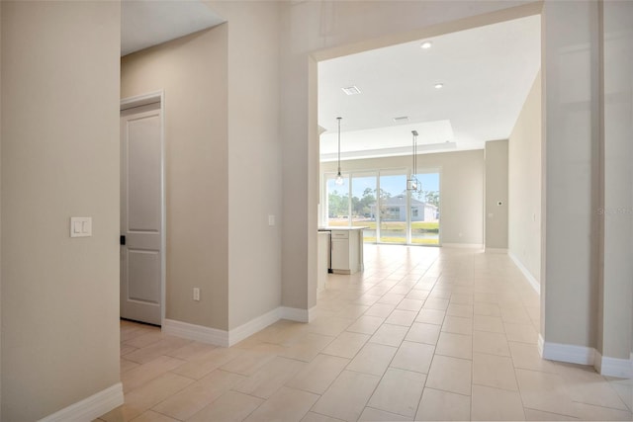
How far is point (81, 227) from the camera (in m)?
1.874
